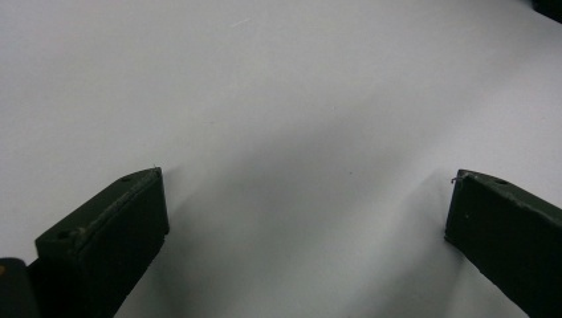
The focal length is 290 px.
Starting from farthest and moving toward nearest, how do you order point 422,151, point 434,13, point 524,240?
point 434,13, point 422,151, point 524,240

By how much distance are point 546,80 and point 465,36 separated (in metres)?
0.04

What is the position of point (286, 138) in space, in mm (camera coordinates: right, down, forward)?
(2, -9, 118)

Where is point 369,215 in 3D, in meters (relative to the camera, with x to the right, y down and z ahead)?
(0.032, 0.021, 0.106)

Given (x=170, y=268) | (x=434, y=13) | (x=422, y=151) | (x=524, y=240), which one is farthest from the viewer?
(x=434, y=13)

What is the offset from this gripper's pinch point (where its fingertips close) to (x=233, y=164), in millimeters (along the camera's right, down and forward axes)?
(-28, -5, 0)

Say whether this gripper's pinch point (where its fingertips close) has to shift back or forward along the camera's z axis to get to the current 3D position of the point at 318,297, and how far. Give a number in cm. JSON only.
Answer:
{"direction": "back", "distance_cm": 1.9}

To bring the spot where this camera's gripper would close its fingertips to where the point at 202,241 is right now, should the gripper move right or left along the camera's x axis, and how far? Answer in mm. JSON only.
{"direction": "left", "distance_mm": 38}

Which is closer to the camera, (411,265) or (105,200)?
(105,200)

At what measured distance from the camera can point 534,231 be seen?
6.4cm

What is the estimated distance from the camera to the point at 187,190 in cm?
10.9

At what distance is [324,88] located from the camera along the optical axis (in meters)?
0.13

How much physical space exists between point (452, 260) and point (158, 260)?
93 millimetres

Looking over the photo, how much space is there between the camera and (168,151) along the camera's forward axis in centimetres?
11.6

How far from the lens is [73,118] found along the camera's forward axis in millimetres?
122

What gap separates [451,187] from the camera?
110mm

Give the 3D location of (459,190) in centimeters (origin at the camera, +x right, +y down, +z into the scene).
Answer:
(5.2, 0.9, 8.4)

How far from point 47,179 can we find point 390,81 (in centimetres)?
14.8

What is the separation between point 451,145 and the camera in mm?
117

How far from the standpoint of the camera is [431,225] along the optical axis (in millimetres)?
104

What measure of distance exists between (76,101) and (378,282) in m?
0.14

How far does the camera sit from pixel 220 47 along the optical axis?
13.8cm

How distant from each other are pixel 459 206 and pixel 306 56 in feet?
0.30

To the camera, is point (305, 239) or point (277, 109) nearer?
point (305, 239)

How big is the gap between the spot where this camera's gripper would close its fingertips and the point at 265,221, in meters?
0.02

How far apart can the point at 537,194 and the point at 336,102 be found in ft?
0.28
